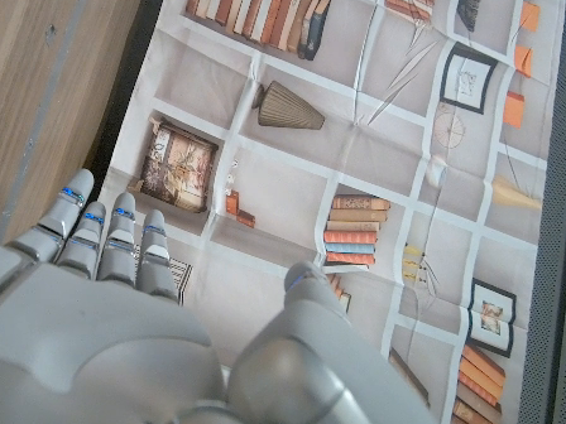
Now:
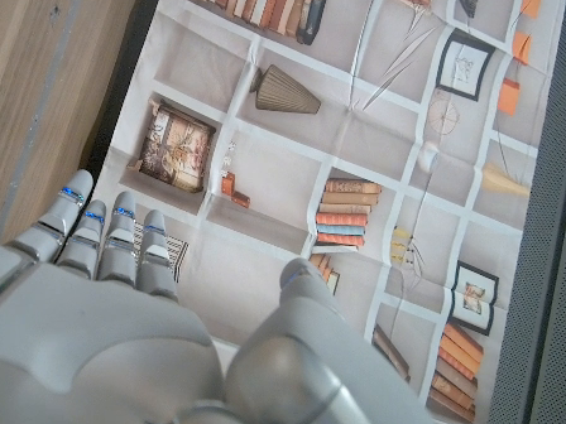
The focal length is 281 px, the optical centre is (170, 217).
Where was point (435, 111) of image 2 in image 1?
[440, 125]
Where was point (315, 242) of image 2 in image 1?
[324, 262]
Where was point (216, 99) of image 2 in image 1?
[218, 116]
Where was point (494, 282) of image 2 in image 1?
[512, 299]
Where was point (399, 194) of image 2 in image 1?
[409, 210]
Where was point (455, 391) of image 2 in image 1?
[478, 419]
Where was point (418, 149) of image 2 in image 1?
[426, 163]
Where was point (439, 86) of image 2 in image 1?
[443, 100]
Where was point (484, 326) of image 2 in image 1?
[504, 347]
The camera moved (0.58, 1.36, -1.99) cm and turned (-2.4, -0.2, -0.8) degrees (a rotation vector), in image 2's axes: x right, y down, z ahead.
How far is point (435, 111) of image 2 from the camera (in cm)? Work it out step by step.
Match in image 1: (440, 125)
Lens distortion: small, but non-square pixels can throw off triangulation
Estimated depth ≈ 55.5 cm
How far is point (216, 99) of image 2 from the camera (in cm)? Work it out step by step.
Match in image 1: (218, 116)
Lens distortion: small, but non-square pixels can throw off triangulation
Estimated depth ≈ 51.5 cm
